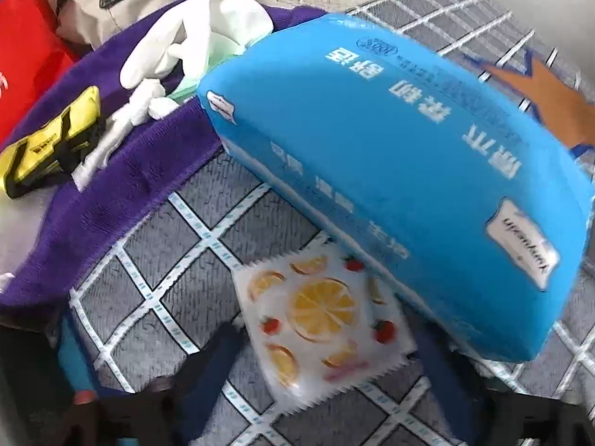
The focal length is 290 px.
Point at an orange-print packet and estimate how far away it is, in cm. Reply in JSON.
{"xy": [325, 326], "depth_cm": 11.7}
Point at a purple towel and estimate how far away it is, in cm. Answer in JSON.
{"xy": [164, 151], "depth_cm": 11.6}
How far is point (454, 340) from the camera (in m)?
0.097
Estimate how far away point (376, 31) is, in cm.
9.8
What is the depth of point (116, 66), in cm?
17.6
